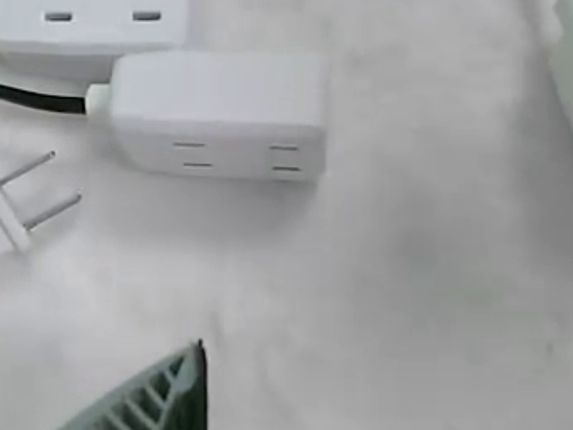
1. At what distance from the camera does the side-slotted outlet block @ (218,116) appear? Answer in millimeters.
154 millimeters
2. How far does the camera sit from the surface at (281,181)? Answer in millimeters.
177 millimeters
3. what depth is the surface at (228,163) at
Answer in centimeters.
16.8 centimeters
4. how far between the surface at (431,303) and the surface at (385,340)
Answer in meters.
0.013 meters
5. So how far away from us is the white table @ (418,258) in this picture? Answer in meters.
0.175 meters
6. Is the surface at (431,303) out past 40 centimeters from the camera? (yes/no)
no
